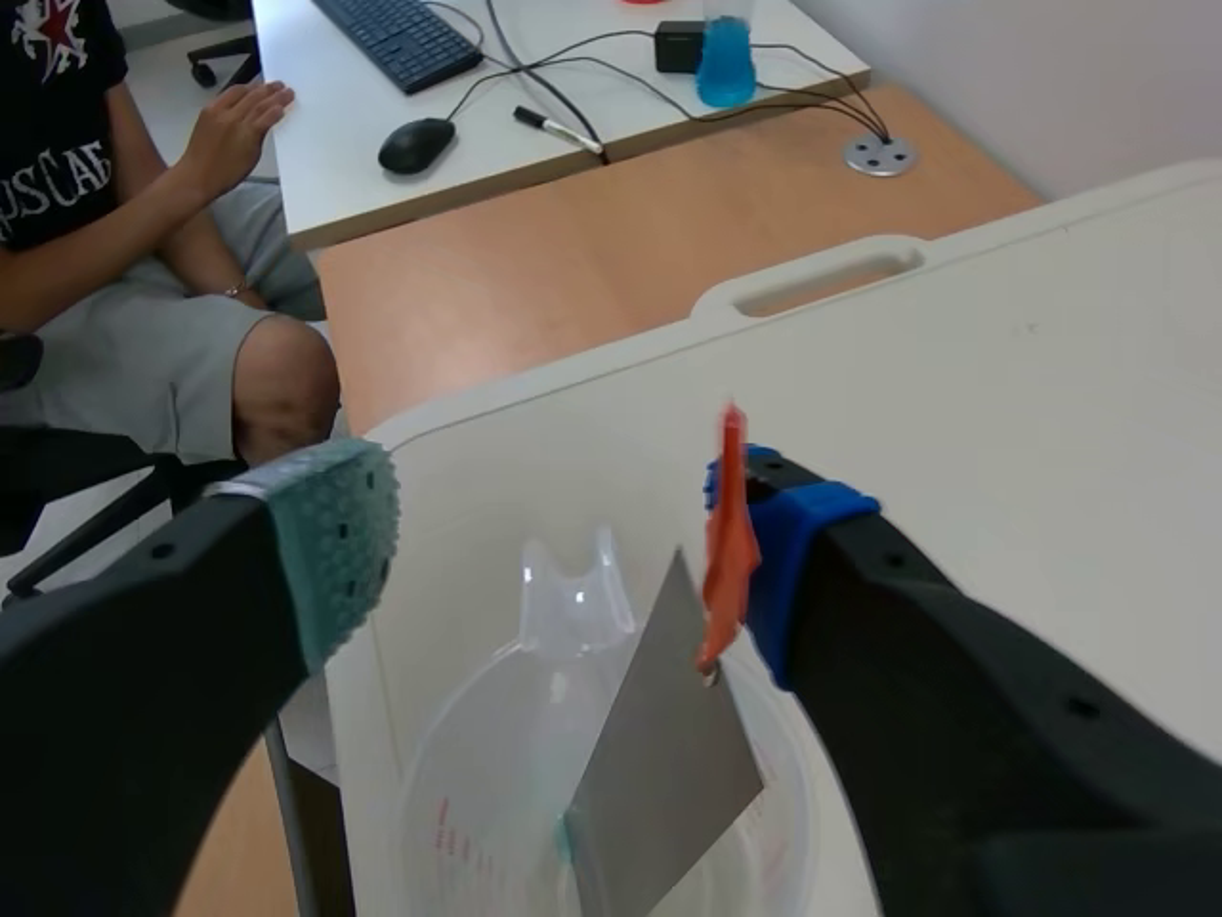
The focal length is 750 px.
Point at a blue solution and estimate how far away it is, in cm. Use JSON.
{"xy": [728, 71], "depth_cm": 81.7}
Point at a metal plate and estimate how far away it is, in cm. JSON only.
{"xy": [875, 157], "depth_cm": 77.5}
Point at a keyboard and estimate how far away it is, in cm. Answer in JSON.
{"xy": [401, 37], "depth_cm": 95.5}
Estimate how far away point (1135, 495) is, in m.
0.295
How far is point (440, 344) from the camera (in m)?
0.665
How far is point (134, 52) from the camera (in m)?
2.415
